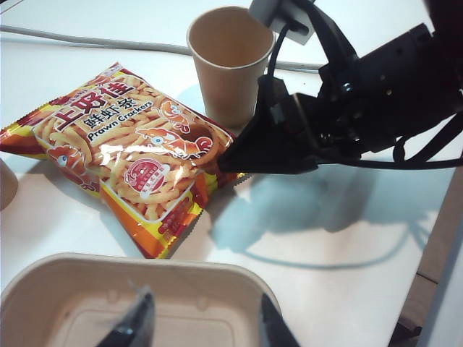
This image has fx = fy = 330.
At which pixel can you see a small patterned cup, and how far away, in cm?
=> I can't tell, because I don't see any small patterned cup.
Give the pixel coordinates of the box.
=> [86, 303]
At which pixel can you see any cup, and how far away, in cm?
=> [230, 61], 32 cm
